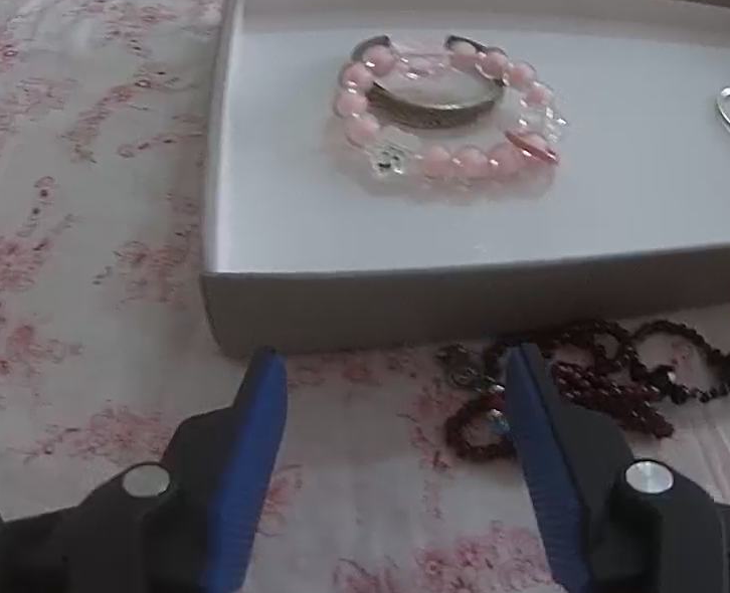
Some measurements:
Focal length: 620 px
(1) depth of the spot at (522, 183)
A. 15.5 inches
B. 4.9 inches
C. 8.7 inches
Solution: C.
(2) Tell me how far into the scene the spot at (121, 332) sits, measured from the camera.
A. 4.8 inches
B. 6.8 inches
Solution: B.
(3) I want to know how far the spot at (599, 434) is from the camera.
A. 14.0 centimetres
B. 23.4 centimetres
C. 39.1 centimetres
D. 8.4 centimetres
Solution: D.
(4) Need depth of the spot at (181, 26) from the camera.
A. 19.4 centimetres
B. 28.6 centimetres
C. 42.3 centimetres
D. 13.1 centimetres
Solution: B.
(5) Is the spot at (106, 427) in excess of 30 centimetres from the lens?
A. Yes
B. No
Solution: B.
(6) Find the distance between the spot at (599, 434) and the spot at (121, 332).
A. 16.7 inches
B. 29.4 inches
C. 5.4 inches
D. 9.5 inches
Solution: C.
